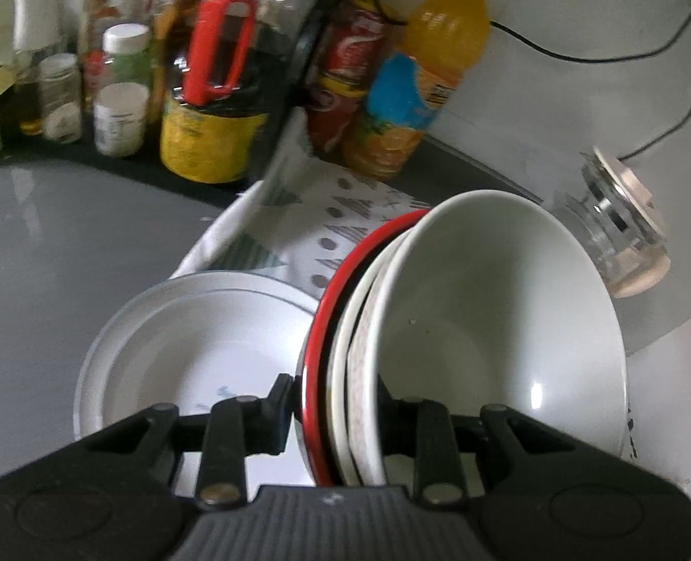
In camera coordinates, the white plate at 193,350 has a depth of 260 millimeters.
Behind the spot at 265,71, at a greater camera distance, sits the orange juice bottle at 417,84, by 84 millimeters.
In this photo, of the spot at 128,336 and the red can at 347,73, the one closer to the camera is the spot at 128,336.
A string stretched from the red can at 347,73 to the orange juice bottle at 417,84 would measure 81 millimeters.
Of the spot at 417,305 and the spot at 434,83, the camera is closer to the spot at 417,305.
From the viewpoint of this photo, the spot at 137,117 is 306 millimeters away.
